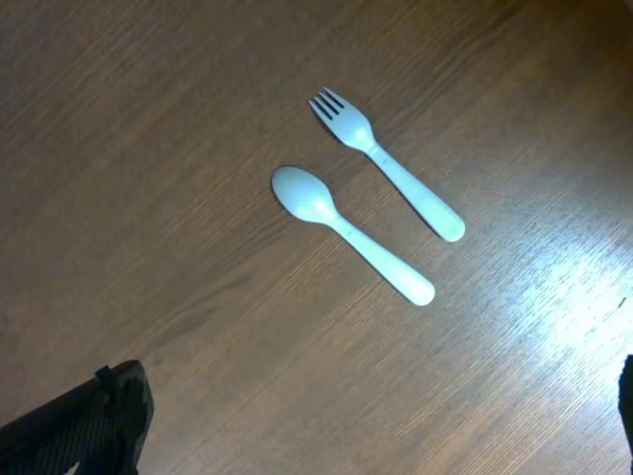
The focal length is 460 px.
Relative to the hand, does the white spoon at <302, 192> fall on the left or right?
left

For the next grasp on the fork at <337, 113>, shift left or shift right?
left

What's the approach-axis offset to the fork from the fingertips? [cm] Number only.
28.2

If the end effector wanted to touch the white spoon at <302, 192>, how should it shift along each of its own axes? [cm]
5.6 left, 5.8 down and 25.7 forward

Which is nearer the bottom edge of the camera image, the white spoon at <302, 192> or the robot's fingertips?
the robot's fingertips

